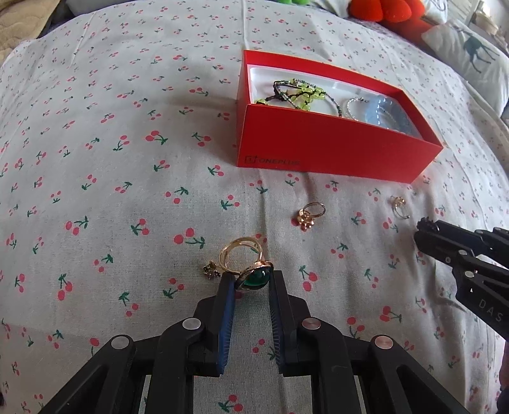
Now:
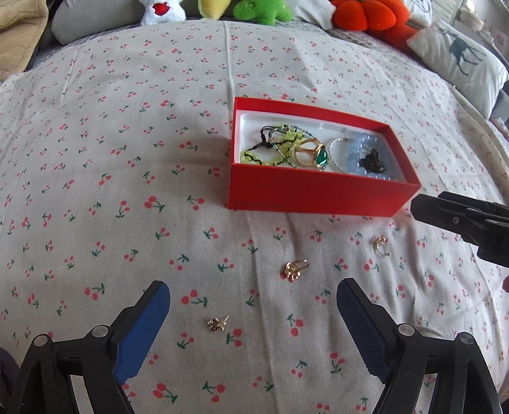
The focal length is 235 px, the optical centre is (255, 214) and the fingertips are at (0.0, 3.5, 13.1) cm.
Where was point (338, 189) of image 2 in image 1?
[356, 139]
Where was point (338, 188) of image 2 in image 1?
[356, 137]
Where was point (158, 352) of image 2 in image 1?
[138, 301]
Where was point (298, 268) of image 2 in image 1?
[312, 215]
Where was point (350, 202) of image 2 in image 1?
[369, 155]
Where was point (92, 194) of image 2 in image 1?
[92, 131]
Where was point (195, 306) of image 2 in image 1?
[190, 247]
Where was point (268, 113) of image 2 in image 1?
[282, 69]
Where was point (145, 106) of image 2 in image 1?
[157, 59]
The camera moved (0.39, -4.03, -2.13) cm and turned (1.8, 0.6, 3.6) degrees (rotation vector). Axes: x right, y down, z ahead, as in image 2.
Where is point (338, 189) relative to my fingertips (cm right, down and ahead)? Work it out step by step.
Same point in image 1: (356, 139)
Lens distortion: too large to triangulate
Depth ≈ 18.3 cm
Right of the camera ≈ 6.8 cm
Down from the camera ≈ -2.0 cm
Offset = (right, down, depth) − fingertips = (6.8, -2.0, 18.3) − (0.0, 3.5, 13.1) = (6.8, -5.5, 5.2) cm
Between the fingers? no
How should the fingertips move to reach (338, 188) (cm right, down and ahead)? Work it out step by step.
Same point in image 1: (356, 137)
Lens distortion: too large to triangulate
Depth ≈ 18.2 cm
Right of the camera ≈ 6.8 cm
Down from the camera ≈ -2.2 cm
Offset = (right, down, depth) − fingertips = (6.8, -2.2, 18.2) − (0.0, 3.5, 13.1) = (6.8, -5.7, 5.1) cm
Between the fingers? no
